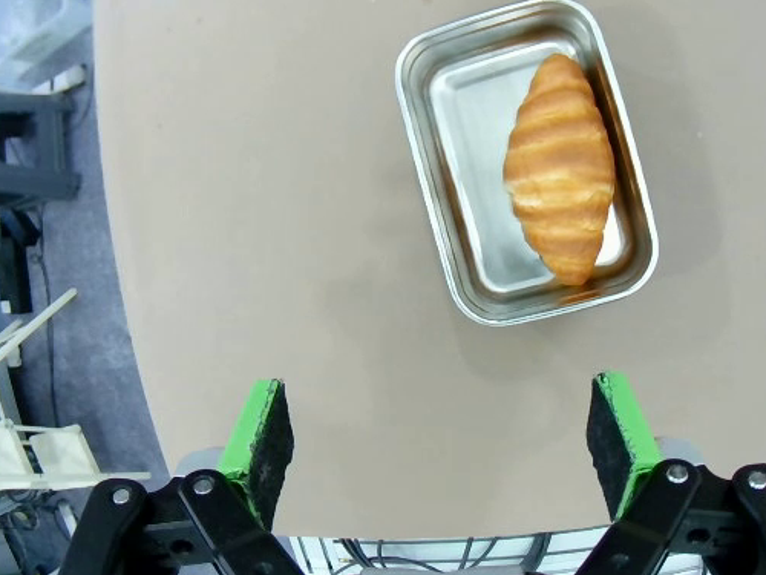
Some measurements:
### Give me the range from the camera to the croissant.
approx. 322 mm

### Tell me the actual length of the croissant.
approx. 146 mm

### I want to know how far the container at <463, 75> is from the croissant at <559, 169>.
approx. 102 mm

